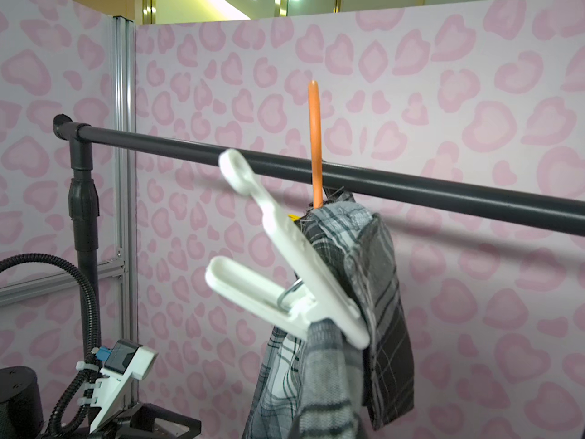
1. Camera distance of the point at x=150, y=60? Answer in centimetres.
75.2 centimetres.
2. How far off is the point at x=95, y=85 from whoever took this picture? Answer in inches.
29.3 inches.
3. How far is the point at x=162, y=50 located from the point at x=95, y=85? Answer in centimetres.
16.9 centimetres.
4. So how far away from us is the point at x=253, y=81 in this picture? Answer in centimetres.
62.8 centimetres.
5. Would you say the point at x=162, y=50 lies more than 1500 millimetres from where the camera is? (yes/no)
No.
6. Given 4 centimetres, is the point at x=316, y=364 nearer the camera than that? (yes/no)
No.
